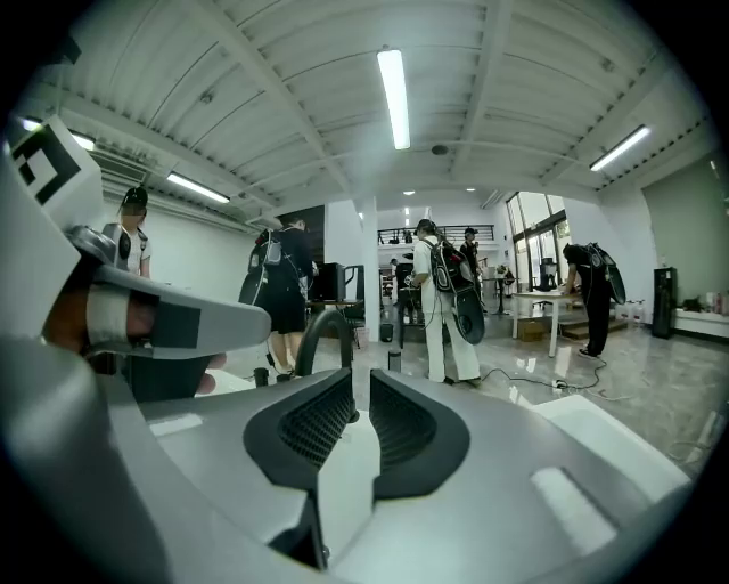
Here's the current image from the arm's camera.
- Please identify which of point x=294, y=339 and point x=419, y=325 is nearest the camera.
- Point x=294, y=339
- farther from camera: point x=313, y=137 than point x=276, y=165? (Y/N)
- N
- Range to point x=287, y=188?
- 3.07 metres
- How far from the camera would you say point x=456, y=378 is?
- 1.50 metres
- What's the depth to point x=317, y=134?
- 1.77 metres
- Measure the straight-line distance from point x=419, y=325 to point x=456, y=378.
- 1.04 metres
